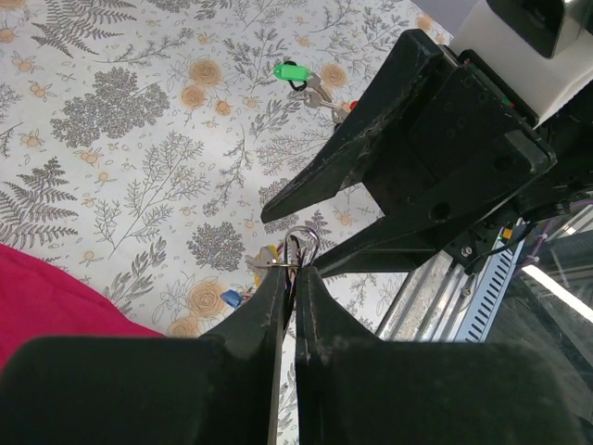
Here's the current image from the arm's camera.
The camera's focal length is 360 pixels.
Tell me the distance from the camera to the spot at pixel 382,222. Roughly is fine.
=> That's 7 inches.
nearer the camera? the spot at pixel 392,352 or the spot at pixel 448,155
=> The spot at pixel 392,352 is closest.
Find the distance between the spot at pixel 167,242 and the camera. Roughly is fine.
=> Maybe 15 inches.
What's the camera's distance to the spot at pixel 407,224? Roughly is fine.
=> About 7 inches from the camera.
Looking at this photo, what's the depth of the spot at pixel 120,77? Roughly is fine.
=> It's roughly 17 inches from the lens.
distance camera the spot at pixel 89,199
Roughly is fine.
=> Around 15 inches.
